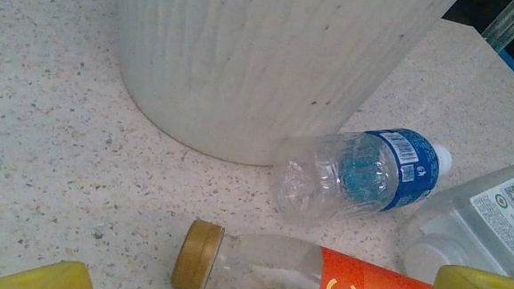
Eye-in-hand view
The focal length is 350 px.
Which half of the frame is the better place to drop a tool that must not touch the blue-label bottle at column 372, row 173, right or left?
left
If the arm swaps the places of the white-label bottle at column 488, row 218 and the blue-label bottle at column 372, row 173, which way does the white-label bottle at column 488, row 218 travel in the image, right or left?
left
